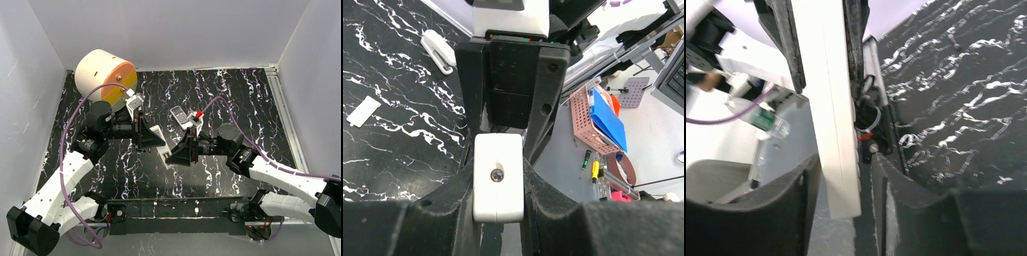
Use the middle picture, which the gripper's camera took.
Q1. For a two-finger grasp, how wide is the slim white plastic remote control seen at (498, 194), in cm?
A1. 2.0

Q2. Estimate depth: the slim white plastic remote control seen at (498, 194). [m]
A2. 0.091

